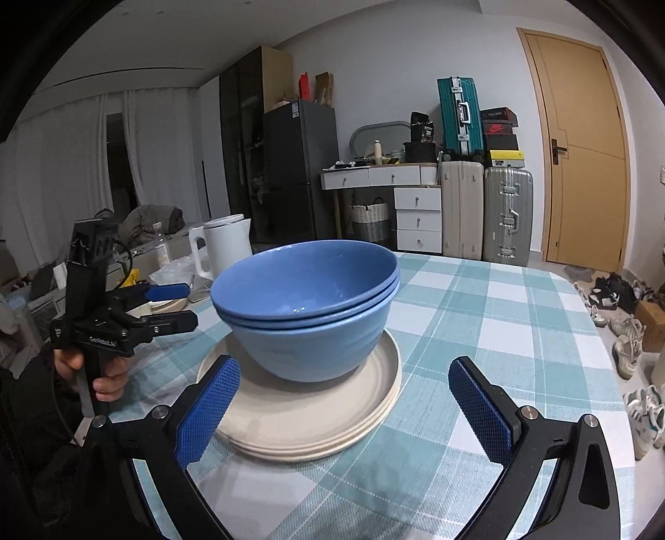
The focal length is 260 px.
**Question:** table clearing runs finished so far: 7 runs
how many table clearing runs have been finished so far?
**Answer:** 7 runs have been finished so far.

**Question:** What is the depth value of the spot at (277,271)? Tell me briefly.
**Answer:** Approximately 32.0 cm.

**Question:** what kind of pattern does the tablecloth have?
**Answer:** it has a checked pattern of pale squares and bands.

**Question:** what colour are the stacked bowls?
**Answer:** blue

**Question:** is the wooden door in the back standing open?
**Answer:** no, it's shut

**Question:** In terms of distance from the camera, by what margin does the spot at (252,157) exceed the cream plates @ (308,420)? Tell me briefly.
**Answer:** Roughly 250.7 cm.

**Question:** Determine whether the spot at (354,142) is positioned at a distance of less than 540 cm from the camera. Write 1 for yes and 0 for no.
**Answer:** 1

